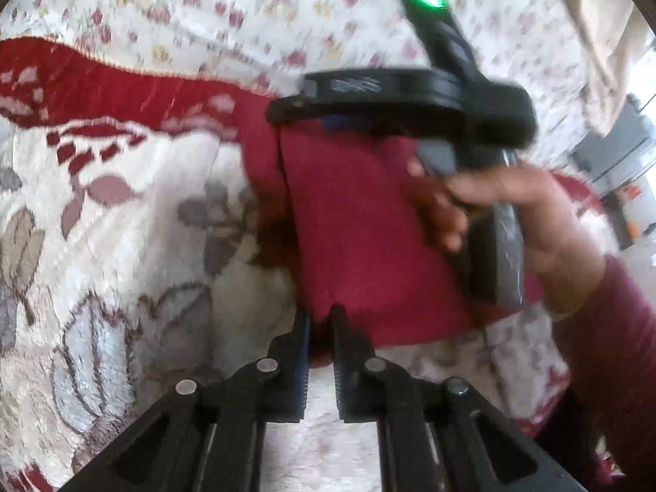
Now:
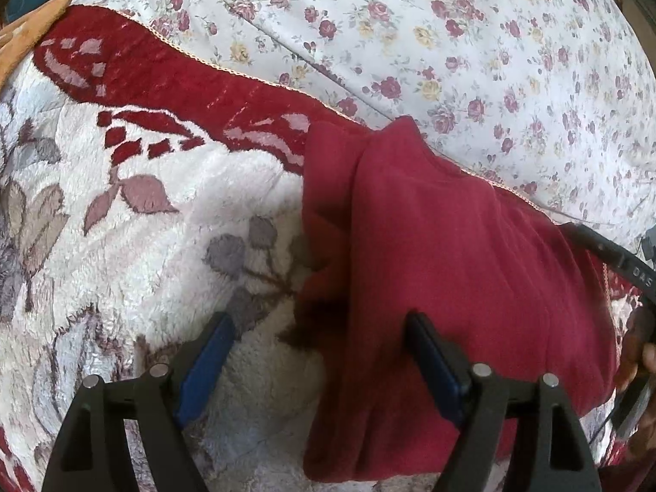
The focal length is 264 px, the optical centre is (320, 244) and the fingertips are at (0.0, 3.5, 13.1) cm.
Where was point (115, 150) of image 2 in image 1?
[70, 163]
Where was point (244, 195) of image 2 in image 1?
[195, 168]
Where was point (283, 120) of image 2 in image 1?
[210, 105]
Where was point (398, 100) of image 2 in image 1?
[304, 68]
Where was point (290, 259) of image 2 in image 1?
[241, 205]
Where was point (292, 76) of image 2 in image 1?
[209, 66]
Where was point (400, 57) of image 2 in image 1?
[303, 30]
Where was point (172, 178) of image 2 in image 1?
[130, 171]
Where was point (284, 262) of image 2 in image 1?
[238, 208]
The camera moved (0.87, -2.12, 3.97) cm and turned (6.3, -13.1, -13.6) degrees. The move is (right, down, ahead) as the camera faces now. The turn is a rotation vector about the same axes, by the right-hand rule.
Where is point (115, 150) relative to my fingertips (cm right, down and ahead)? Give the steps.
In image 1: (70, 163)
Lens distortion: too large to triangulate
Estimated depth ≈ 16.2 cm
Right of the camera ≈ -17.3 cm
Down from the camera ≈ -7.9 cm
From the fingertips = (right, down, depth) − fingertips = (-17.3, -7.9, 16.2) − (0.0, 3.5, 13.1) = (-17.3, -11.4, 3.1) cm
Between the fingers? no
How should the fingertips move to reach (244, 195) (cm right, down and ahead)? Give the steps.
In image 1: (195, 168)
Lens distortion: too large to triangulate
Estimated depth ≈ 14.6 cm
Right of the camera ≈ -4.4 cm
Down from the camera ≈ -2.8 cm
From the fingertips = (right, down, depth) − fingertips = (-4.4, -2.8, 14.6) − (0.0, 3.5, 13.1) = (-4.4, -6.3, 1.5) cm
Between the fingers? no
